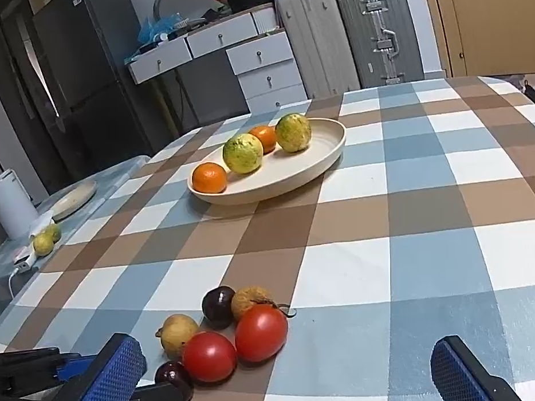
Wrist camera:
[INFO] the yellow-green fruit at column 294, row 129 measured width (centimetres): 4.3
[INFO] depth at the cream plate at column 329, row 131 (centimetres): 43.6
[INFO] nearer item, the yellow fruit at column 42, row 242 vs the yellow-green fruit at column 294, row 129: yellow-green fruit
